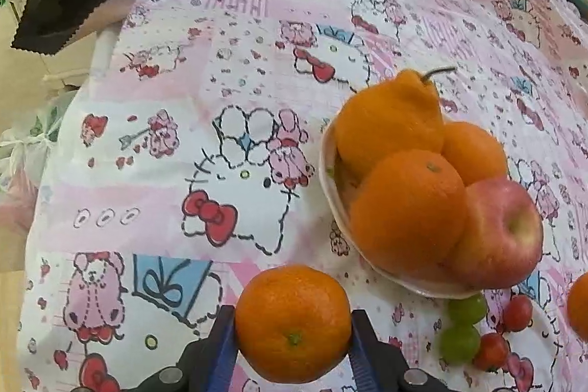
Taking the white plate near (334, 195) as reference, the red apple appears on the right side in the photo.
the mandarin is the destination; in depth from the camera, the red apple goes closer
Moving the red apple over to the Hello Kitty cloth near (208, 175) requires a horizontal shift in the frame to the left.
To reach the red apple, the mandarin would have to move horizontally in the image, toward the right.
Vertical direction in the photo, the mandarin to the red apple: up.
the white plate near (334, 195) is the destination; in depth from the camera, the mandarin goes farther
